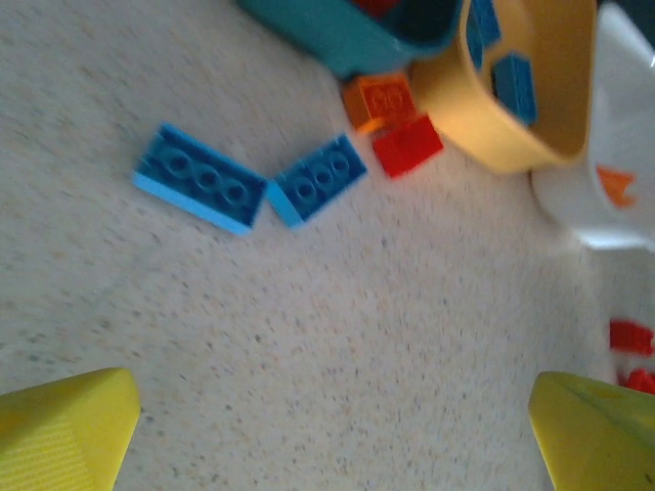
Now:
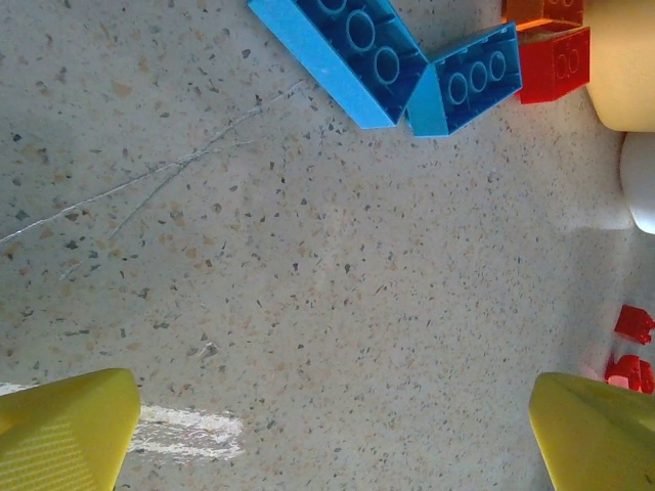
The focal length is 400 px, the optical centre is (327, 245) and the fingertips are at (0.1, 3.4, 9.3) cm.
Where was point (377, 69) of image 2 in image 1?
[228, 197]
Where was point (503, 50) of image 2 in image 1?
[342, 152]
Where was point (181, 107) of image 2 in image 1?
[101, 256]
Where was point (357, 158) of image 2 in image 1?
[246, 256]
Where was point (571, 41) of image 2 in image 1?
[411, 127]
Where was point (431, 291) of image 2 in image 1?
[350, 344]
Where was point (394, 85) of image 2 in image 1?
[249, 202]
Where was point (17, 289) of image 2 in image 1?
out of view
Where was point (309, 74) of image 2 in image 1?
[190, 213]
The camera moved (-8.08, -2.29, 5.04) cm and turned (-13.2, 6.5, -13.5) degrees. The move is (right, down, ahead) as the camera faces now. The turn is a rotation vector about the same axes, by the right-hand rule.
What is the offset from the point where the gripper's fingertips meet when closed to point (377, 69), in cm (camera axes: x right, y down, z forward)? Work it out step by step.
Same point in image 1: (228, 197)
Lens distortion: small
Without the rotation = (228, 197) rotated by (13.2, -6.5, 13.5) degrees = (197, 66)
Shift in x = 197 - 377 = -180 px
Pixels from centre = 197 - 327 = -130 px
Depth = (focal length * move right - pixels from centre * move ahead) / shift = (400 * (-8.08) - (-130) * 5.04) / (-180) = (-3232 - (-655.2)) / (-180) = -2576.8 / (-180) = 14.3 cm
Right of the camera = (x - centre x) * depth / focal length = (377 - 327) * 14.3 / 400 = 1.8 cm
Down from the camera = (y - centre y) * depth / focal length = (69 - 245) * 14.3 / 400 = -6.3 cm
Offset = (right, down, depth) - fingertips = (1.8, -6.3, 14.3) - (0.1, 3.4, 9.3) = (1.7, -9.7, 5.0) cm
Between the fingers? no
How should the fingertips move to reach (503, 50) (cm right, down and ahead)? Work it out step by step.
Same point in image 1: (342, 152)
Lens distortion: small
Without the rotation = (342, 152) rotated by (13.2, -6.5, 13.5) degrees = (331, 50)
Shift in x = 331 - 503 = -172 px
Pixels from centre = 331 - 327 = 4 px
Depth = (focal length * move right - pixels from centre * move ahead) / shift = (400 * (-8.08) - 4 * 5.04) / (-172) = (-3232 - 20.16) / (-172) = -3252.16 / (-172) = 18.9 cm
Right of the camera = (x - centre x) * depth / focal length = (503 - 327) * 18.9 / 400 = 8.3 cm
Down from the camera = (y - centre y) * depth / focal length = (50 - 245) * 18.9 / 400 = -9.2 cm
Offset = (right, down, depth) - fingertips = (8.3, -9.2, 18.9) - (0.1, 3.4, 9.3) = (8.2, -12.6, 9.6) cm
Between the fingers? no
